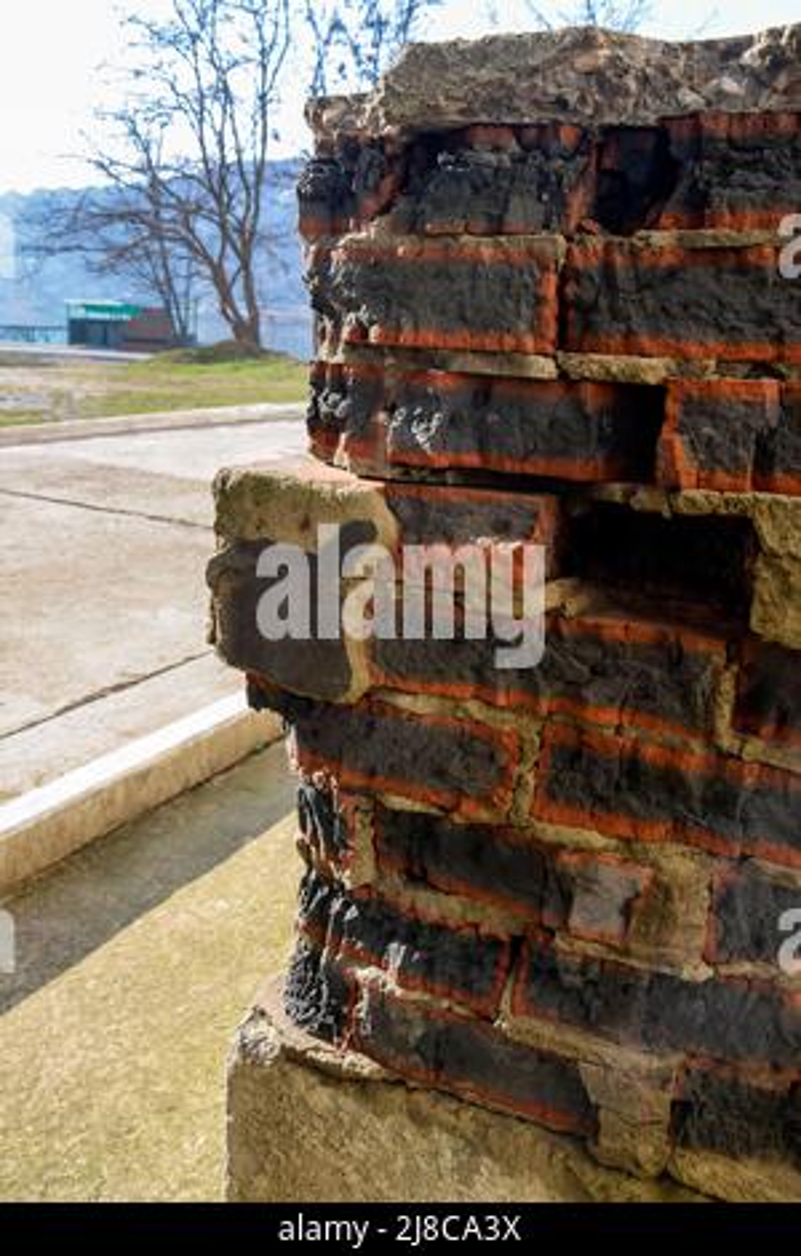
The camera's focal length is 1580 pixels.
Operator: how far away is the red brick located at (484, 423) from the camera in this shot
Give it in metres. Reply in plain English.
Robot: Around 1.073 meters.
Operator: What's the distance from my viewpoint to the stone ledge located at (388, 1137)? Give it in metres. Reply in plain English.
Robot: I'd say 1.183 meters.
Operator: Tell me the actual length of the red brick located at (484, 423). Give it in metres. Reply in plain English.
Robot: I'd guess 0.237 meters.
